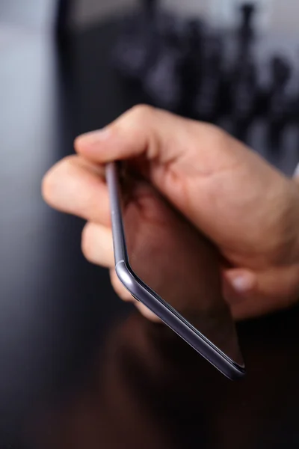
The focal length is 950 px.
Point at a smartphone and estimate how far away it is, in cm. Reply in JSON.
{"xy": [171, 270], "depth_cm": 39.3}
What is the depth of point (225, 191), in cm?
47.7
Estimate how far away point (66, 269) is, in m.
0.473
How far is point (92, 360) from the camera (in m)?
0.408
